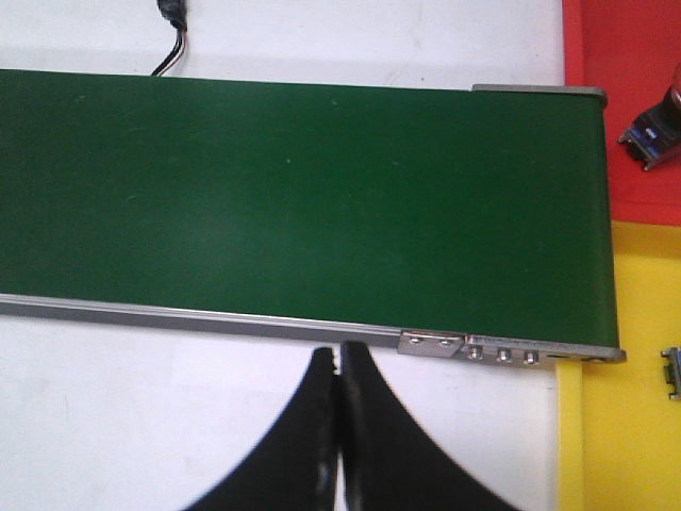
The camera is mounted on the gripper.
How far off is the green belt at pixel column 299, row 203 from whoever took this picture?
The camera is 30.7 cm from the green belt at pixel column 299, row 203.
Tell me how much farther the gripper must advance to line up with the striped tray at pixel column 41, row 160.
This photo doesn't show any striped tray.
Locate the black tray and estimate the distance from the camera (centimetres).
I don't see the black tray anywhere in the frame.
